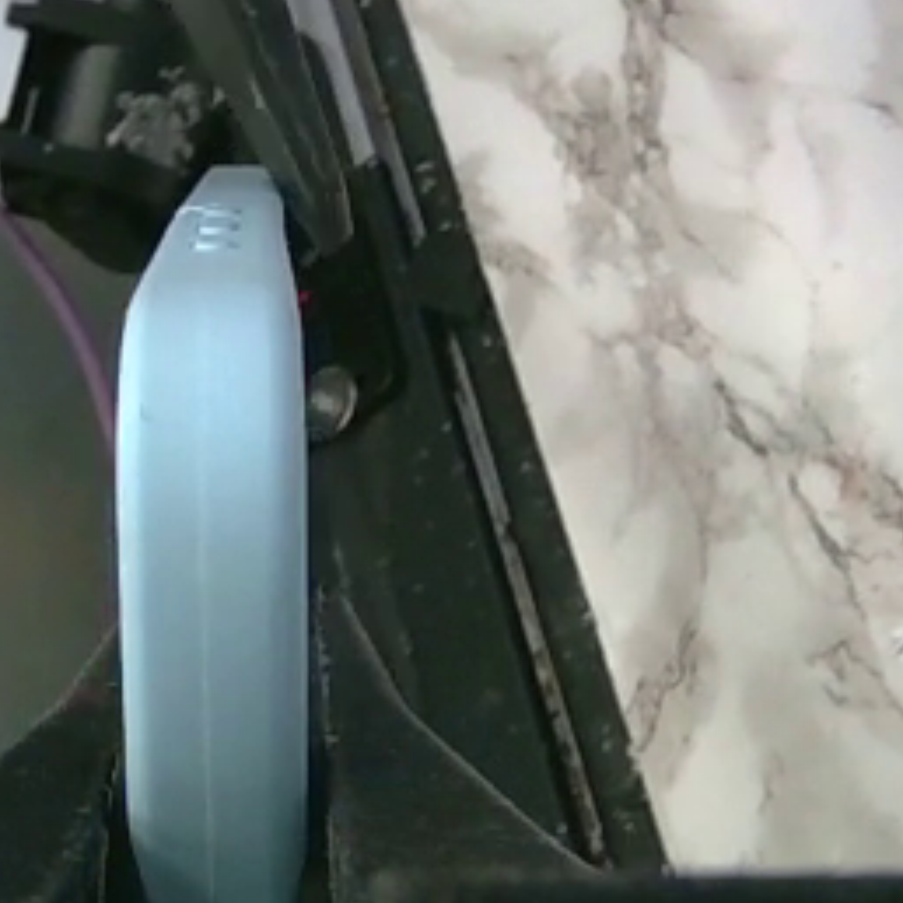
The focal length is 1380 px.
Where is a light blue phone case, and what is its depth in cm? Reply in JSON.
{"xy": [218, 642], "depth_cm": 8.4}
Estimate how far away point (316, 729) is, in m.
0.10
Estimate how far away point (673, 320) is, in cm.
43.4
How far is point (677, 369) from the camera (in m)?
0.43
